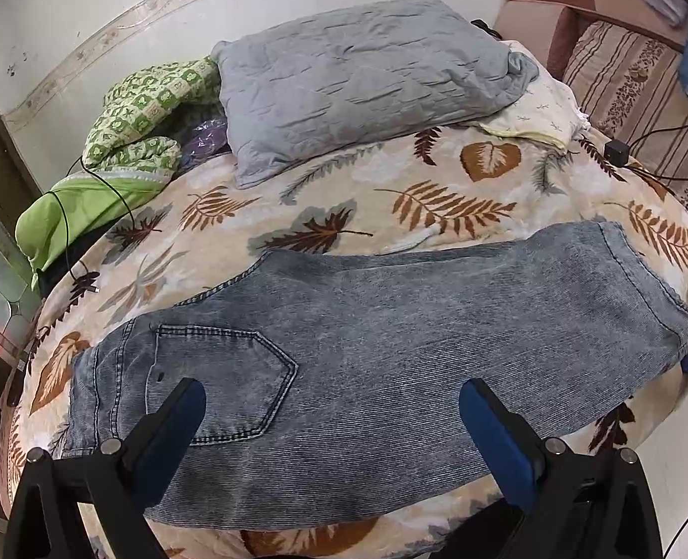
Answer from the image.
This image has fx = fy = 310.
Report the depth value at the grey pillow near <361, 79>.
18.5 in
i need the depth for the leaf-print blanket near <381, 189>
16.8 in
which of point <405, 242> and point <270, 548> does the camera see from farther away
point <405, 242>
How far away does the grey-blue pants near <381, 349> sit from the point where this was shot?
9.0 in
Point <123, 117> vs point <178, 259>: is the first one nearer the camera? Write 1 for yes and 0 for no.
0
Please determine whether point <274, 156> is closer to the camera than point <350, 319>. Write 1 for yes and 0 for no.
0
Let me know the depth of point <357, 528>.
6.5 in
